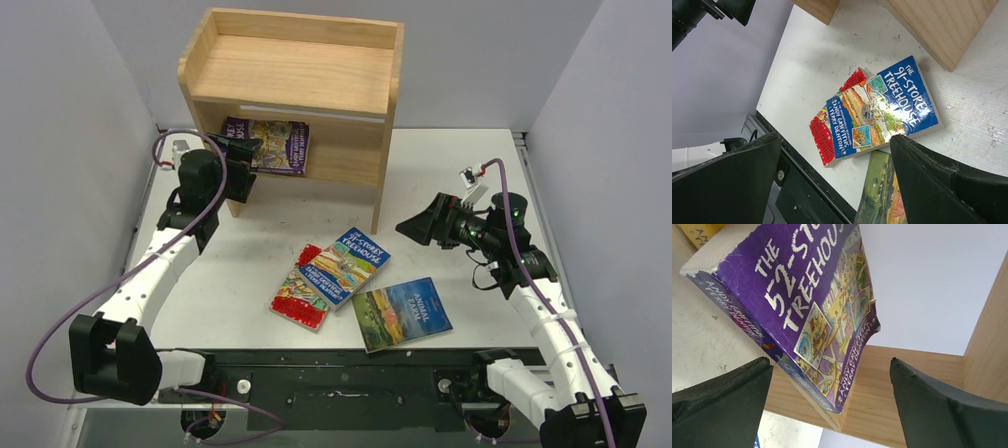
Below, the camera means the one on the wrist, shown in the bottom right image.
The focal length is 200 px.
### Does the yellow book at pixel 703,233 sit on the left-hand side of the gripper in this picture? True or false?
true

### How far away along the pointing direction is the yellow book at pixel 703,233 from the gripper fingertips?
approx. 1.6 cm

